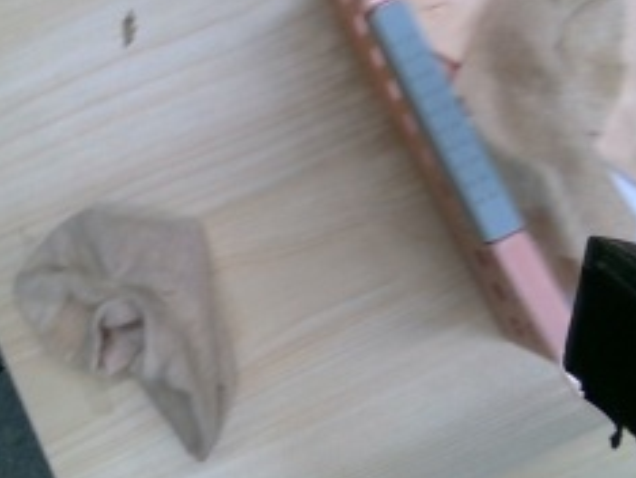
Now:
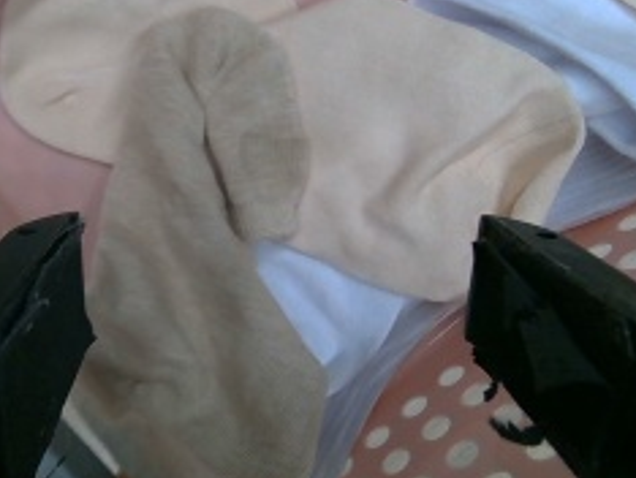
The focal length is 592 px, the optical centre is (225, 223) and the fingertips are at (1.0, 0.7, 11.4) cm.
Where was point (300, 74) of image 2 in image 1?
[632, 20]
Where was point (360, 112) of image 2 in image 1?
out of view
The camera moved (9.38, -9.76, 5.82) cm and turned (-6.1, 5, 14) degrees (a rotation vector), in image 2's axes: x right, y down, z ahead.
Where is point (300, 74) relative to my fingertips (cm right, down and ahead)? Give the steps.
Same point in image 1: (632, 20)
Lens distortion: small
With the camera's turn undone = (632, 20) rotated by (6.1, -5, -14) degrees = (511, -128)
Disparity in x = 511 - 300 = 211 px
Pixels from centre = 511 - 225 = 286 px
Depth = (focal length * move right - pixels from centre * move ahead) / disparity = (592 * 9.38 - 286 * 5.82) / 211 = (5552.96 - 1664.52) / 211 = 3888.44 / 211 = 18.4 cm
Right of the camera = (x - centre x) * depth / focal length = (300 - 225) * 18.4 / 592 = 2.3 cm
Down from the camera = (y - centre y) * depth / focal length = (74 - 223) * 18.4 / 592 = -4.6 cm
From the fingertips = (right, down, depth) - fingertips = (2.3, -4.6, 18.4) - (1.0, 0.7, 11.4) = (1.3, -5.3, 7.0) cm
Between the fingers? no
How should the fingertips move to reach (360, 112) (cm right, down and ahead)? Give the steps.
Same point in image 1: out of view, so can't triangulate
Depth by eye ≈ 18.0 cm
Right of the camera = (x - centre x) * depth / focal length = (360 - 225) * 18.0 / 592 = 4.1 cm
Down from the camera = (y - centre y) * depth / focal length = (112 - 223) * 18.0 / 592 = -3.4 cm
From the fingertips = (right, down, depth) - fingertips = (4.1, -3.4, 18.0) - (1.0, 0.7, 11.4) = (3.1, -4.1, 6.6) cm
Between the fingers? no
